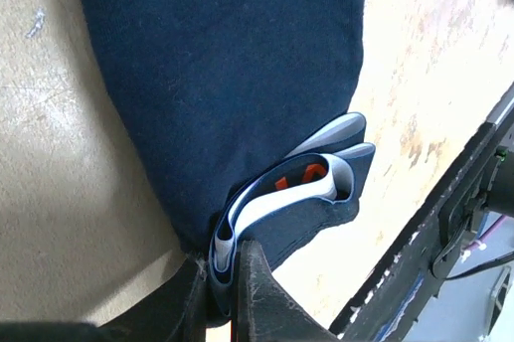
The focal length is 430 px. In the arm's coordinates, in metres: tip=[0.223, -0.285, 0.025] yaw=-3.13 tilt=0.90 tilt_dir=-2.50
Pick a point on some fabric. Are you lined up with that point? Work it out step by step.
Fabric: at (223, 15)
Going straight down, the gripper lands at: (198, 233)
Error right in the picture ≈ -0.002 m
Error up in the picture ≈ 0.077 m
Picture right, in the arm's axes = (cos(yaw), sin(yaw)) = (cos(-3.13), sin(-3.13)) = (-1.000, -0.012)
Picture up, in the arm's axes = (-sin(yaw), cos(yaw)) = (0.012, -1.000)
Move = error right × picture right + error up × picture up = -0.002 × (-1.000, -0.012) + 0.077 × (0.012, -1.000) = (0.003, -0.077) m
Goal = tip + move = (0.223, -0.285) + (0.003, -0.077) = (0.226, -0.362) m
Length of the move = √(0.003² + (-0.077)²) = 0.077 m
Lined up (within 0.02 m)? 0.077 ≥ 0.02, so no
